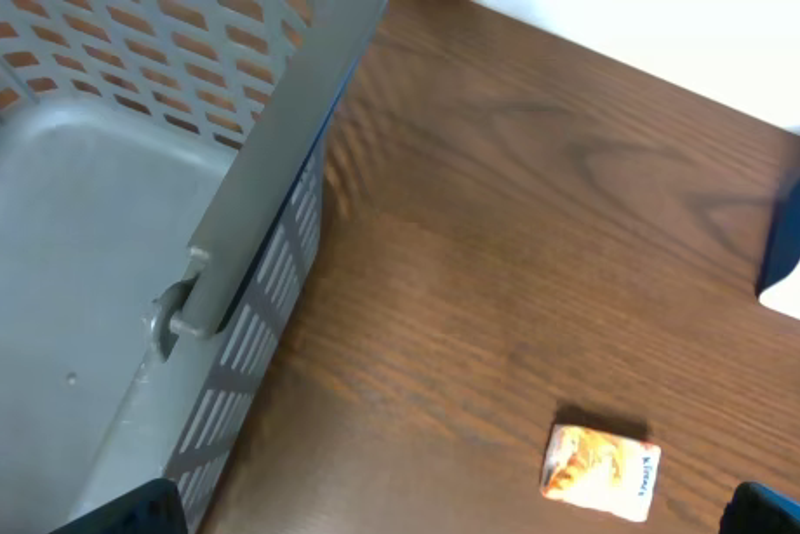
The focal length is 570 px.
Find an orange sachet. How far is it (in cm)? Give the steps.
Location: (600, 473)
Opposite edges: (545, 457), (655, 486)
Span in the image = sqrt((655 - 545)^2 + (486 - 457)^2) = 114 px
Real span ≈ 7.7 cm
Distance from the camera = focal length * real span / span in the image = 570 * 7.7 / 114 = 38.5 cm
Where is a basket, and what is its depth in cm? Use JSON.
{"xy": [46, 261], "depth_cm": 38.7}
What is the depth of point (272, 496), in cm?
39.5
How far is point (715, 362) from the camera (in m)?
0.451
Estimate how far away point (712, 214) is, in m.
0.477
